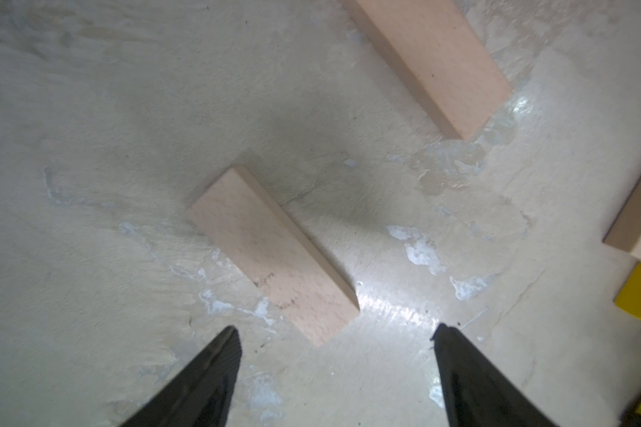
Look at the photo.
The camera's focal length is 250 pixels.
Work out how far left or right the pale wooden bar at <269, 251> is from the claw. 3.6 centimeters to the left to line up with the pale wooden bar at <269, 251>.
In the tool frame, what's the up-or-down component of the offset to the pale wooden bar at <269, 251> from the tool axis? Approximately 1.6 centimeters up.
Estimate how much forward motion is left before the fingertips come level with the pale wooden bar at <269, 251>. 3.0 centimeters or so.
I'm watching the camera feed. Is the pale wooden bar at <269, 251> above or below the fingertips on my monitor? The pale wooden bar at <269, 251> appears above the fingertips in the picture.
